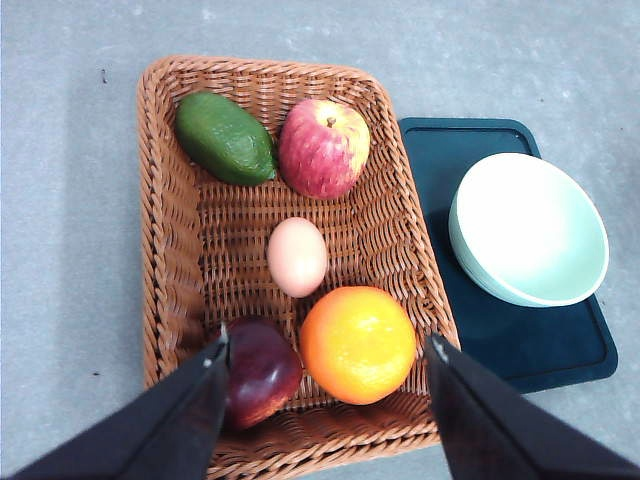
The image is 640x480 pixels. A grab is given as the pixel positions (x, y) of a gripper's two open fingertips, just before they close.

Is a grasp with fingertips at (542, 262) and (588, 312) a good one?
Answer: Yes

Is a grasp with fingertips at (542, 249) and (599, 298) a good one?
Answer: Yes

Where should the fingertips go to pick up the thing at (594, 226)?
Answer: [[508, 251], [587, 319]]

